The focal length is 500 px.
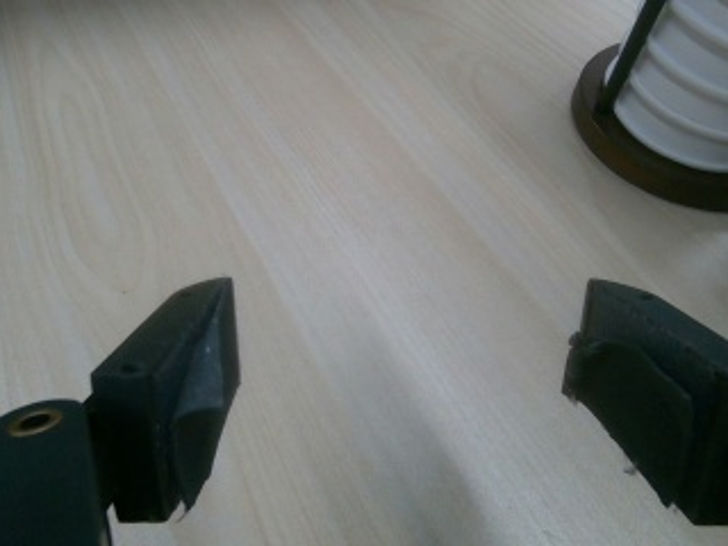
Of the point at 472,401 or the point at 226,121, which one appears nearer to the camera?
the point at 472,401

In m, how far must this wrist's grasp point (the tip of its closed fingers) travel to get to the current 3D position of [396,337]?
0.06

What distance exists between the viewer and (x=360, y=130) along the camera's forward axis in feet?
0.75

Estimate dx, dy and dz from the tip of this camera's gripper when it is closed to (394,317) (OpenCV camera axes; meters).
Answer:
(0.003, 0.009, 0.065)

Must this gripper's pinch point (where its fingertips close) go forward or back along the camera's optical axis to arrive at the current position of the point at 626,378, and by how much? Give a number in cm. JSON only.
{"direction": "back", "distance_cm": 3.0}

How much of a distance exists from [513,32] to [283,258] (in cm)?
19.3

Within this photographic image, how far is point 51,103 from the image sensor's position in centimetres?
23.5

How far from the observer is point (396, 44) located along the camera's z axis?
10.56 inches

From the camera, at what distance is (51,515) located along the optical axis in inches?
1.91

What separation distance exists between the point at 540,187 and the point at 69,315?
19.2cm

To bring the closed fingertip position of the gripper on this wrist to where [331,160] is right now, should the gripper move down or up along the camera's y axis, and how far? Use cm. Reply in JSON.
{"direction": "up", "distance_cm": 5.6}

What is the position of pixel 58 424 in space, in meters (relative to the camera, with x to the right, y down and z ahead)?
(-0.039, 0.019, 0.062)

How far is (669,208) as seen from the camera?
0.21 metres

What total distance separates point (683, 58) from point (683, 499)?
17.1 cm

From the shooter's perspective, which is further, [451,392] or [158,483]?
[451,392]

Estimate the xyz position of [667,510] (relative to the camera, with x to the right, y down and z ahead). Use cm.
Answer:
(8.9, 6.9, 14.4)

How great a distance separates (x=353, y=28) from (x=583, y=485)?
9.77 inches

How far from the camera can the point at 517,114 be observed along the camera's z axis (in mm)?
239

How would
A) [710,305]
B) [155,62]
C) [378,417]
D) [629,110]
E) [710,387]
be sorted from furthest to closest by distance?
[155,62] > [629,110] > [710,305] > [378,417] > [710,387]

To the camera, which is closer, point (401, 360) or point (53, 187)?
point (401, 360)

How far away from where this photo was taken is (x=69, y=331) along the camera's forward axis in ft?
0.56

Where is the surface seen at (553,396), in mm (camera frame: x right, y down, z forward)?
(62, 41, 162)

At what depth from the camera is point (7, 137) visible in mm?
221

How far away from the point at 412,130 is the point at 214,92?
3.92 inches

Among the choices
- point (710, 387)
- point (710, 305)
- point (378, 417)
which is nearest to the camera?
point (710, 387)

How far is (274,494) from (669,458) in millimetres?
108

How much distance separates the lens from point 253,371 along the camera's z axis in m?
0.17
